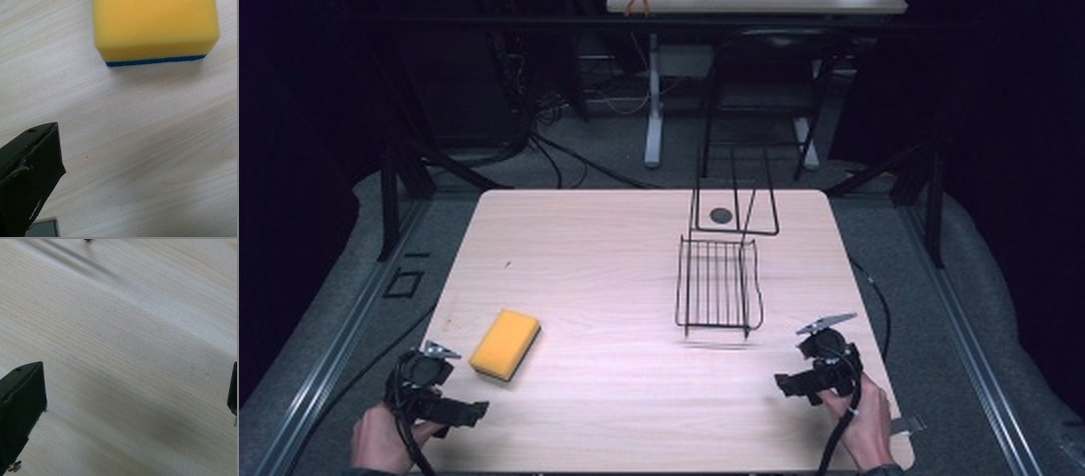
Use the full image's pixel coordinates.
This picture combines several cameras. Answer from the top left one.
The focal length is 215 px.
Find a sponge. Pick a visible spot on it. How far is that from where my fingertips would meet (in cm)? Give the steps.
Where the fingertips would meet: pixel (164, 132), depth: about 11.4 cm
Sponge: pixel (156, 27), depth: about 11.4 cm
Forward = object depth - fingertip depth = 11.4 - 11.4 = 0.0 cm
Right of the fingertips: about -0.4 cm
Down from the fingertips: about -5.6 cm
Total distance = sqrt(forward^2 + right^2 + down^2) = sqrt(0.0^2 + (-0.4)^2 + (-5.6)^2) = 5.6 cm
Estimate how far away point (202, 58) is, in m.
0.149
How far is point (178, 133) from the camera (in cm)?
14.6
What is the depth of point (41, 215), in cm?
14.4
